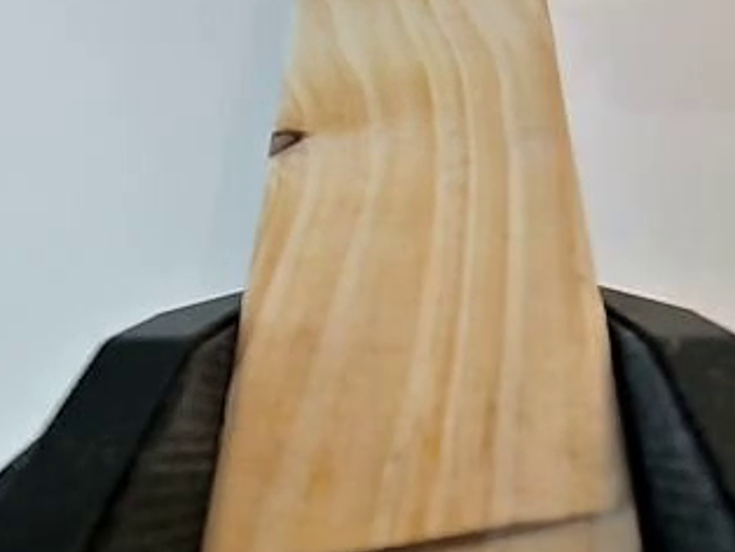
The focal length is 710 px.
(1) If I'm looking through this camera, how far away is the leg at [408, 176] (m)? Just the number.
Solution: 0.091
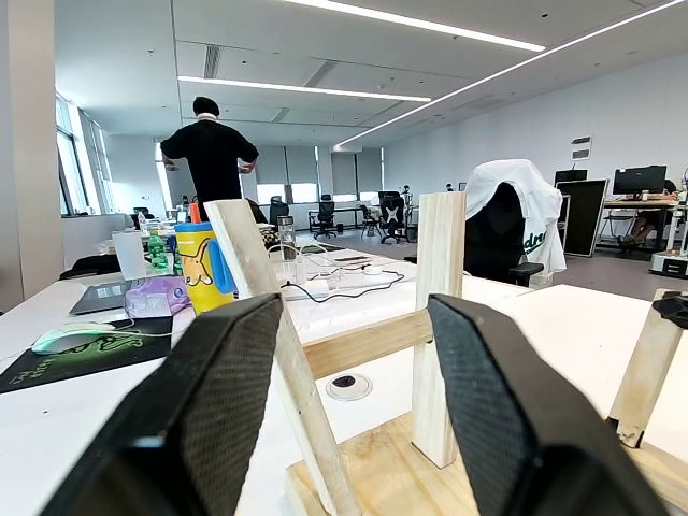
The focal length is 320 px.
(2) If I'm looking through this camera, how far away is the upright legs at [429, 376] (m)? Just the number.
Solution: 0.254
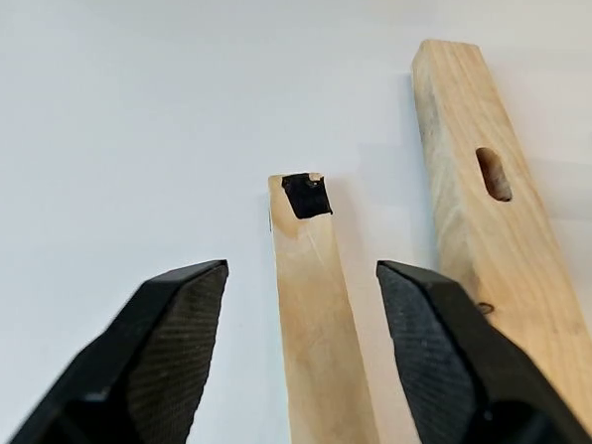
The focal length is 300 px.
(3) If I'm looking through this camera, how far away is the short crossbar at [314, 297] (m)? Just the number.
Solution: 0.113
